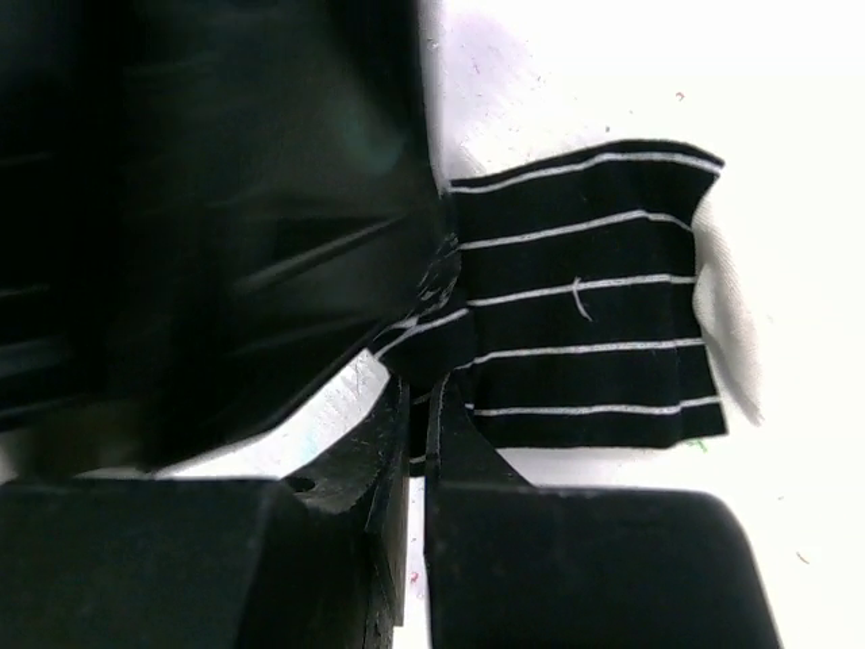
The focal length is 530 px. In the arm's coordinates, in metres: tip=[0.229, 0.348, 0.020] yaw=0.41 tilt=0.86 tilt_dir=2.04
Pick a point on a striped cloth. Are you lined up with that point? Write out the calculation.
Striped cloth: pixel (581, 299)
Spot straight below the gripper: (429, 382)
Error right in the picture ~ 0.043 m
Error up in the picture ~ 0.025 m
Picture right, in the arm's axes = (cos(yaw), sin(yaw)) = (cos(0.41), sin(0.41)) = (0.917, 0.399)
Picture up, in the arm's axes = (-sin(yaw), cos(yaw)) = (-0.399, 0.917)
Move = error right * picture right + error up * picture up = 0.043 * (0.917, 0.399) + 0.025 * (-0.399, 0.917) = (0.029, 0.040) m
Target = tip + move = (0.229, 0.348) + (0.029, 0.040) = (0.258, 0.388) m
Distance to move = sqrt(0.029**2 + 0.040**2) = 0.049 m
Lined up (within 0.02 m)? 0.049 >= 0.02, so no
